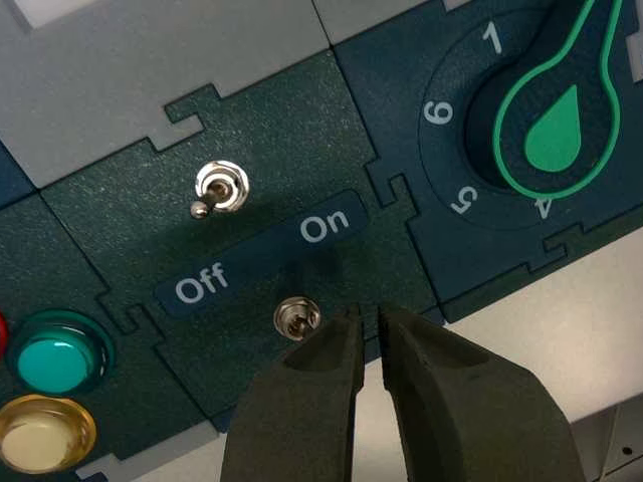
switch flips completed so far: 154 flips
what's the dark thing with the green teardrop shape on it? it's a rotary knob.
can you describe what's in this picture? a gripper is over a dark panel of interlocking puzzle-like tiles fitted with toggle switches, round buttons and a numbered dial.
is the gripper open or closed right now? nearly closed
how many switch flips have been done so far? 154 flips
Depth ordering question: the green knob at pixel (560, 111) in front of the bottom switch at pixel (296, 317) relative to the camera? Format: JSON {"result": true}
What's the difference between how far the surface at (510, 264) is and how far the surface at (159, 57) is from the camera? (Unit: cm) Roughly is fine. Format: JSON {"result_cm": 4}
